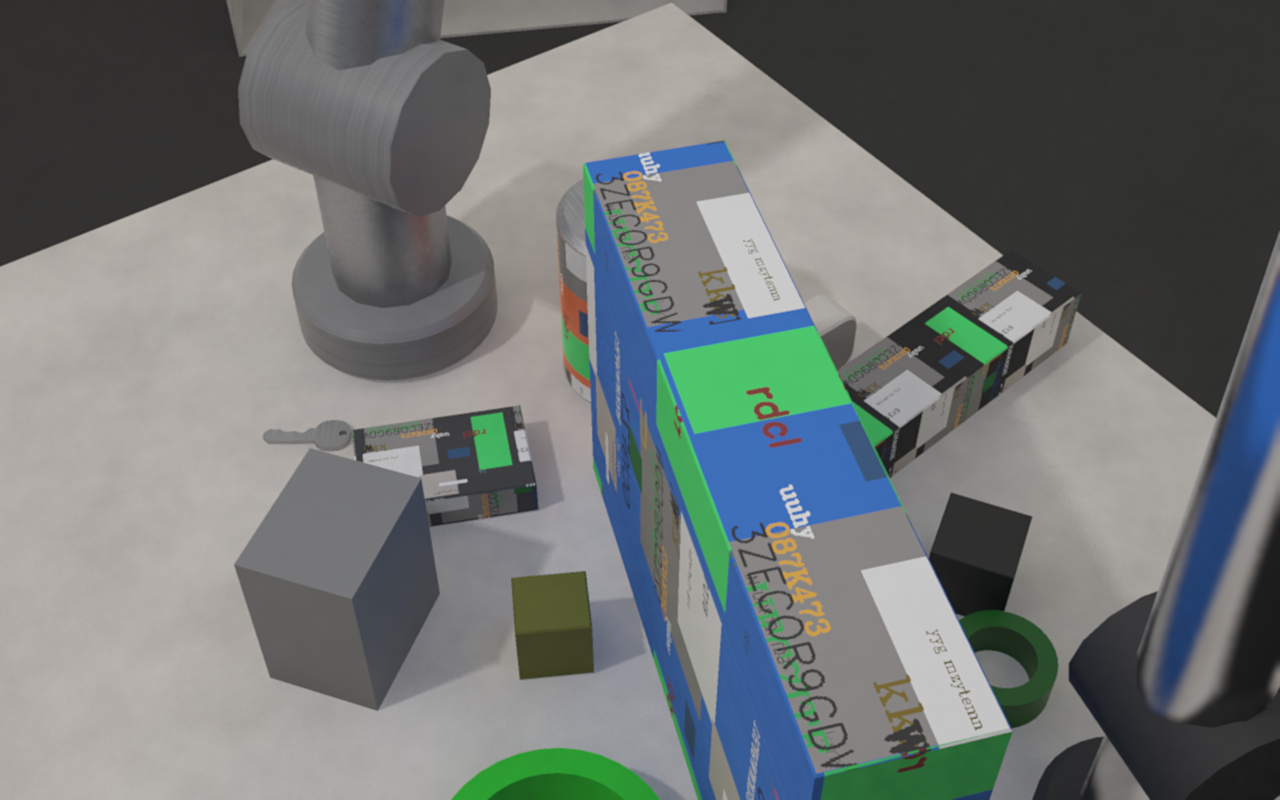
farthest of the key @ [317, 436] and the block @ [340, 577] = The key.
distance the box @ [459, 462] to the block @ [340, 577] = 5.4 inches.
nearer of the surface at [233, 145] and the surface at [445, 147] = The surface at [445, 147].
